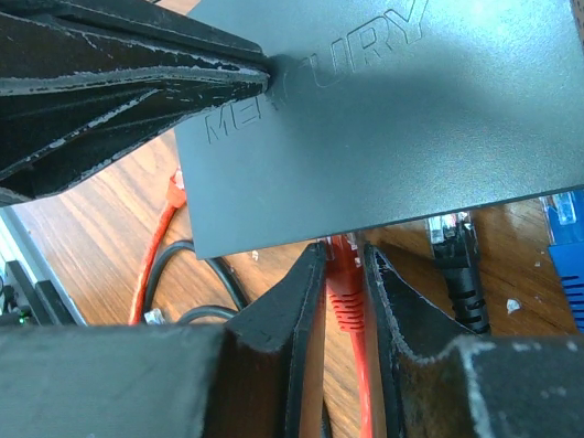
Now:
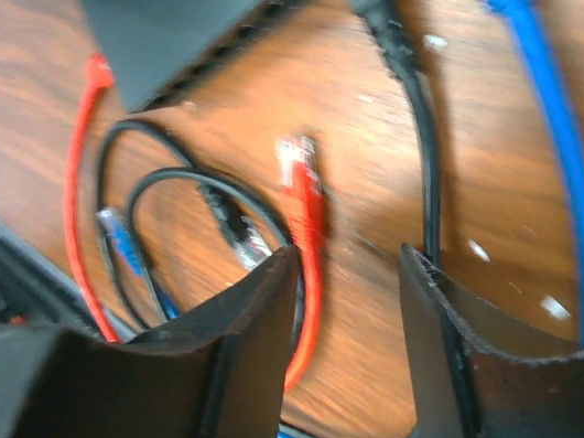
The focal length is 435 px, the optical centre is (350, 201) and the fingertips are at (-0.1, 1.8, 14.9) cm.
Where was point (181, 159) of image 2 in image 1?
[236, 303]
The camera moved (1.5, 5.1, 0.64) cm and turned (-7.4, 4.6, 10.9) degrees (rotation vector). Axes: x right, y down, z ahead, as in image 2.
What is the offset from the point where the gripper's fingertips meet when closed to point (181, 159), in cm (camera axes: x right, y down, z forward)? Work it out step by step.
Match in image 1: (236, 303)
Lens distortion: small
Corrected for the turn = (236, 303) rotated by (7.4, -4.6, -10.9) degrees = (218, 270)
Parallax in y = 270 − 159 = 111 px
Pixels from centre = 270 − 201 = 69 px
Depth = (focal length × move down − pixels from centre × move ahead) / parallax = (435 × 5.1 − 69 × 0.64) / 111 = (2218.5 − 44.16) / 111 = 2174.34 / 111 = 19.6 cm
Right of the camera = (x − centre x) × depth / focal length = (181 − 350) × 19.6 / 435 = -7.6 cm
Down from the camera = (y − centre y) × depth / focal length = (159 − 201) × 19.6 / 435 = -1.9 cm
Offset = (right, down, depth) − fingertips = (-7.6, -1.9, 19.6) − (-0.1, 1.8, 14.9) = (-7.5, -3.7, 4.7) cm
Between the fingers? no
